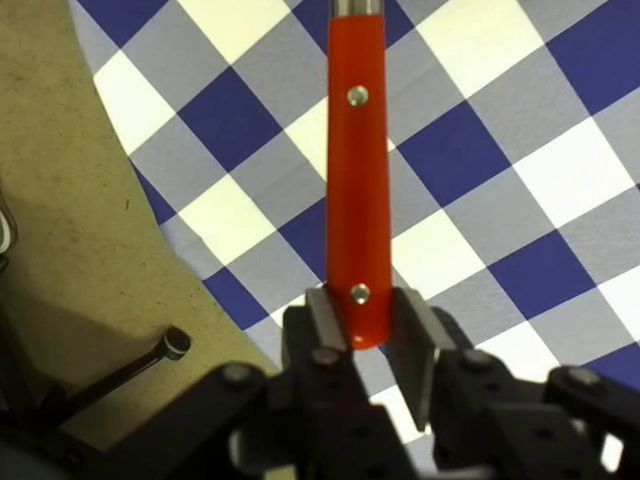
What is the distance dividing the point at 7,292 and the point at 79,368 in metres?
0.250

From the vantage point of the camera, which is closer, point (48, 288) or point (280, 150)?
point (280, 150)

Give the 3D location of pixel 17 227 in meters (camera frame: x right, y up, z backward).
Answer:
(-0.665, 0.028, -1.279)

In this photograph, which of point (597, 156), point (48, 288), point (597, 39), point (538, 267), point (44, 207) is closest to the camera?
point (597, 39)

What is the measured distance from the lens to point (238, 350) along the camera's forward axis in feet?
4.432

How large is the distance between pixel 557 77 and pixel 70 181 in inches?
43.56

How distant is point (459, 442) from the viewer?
0.129 meters

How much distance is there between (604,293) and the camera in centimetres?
35.8

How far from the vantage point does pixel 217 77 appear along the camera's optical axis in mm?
324

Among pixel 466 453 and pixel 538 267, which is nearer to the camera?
pixel 466 453

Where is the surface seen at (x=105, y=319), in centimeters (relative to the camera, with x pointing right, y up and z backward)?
(-49.5, -18.3, -135.8)

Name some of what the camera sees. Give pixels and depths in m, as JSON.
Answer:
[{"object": "handle", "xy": [357, 162], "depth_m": 0.167}]

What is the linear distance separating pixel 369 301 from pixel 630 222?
0.746ft

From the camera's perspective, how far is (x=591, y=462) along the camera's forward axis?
0.097 metres

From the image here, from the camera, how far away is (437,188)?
0.340 meters

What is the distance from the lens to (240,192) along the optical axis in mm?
351

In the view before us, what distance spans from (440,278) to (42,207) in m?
1.113

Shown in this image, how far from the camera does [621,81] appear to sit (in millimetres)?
308
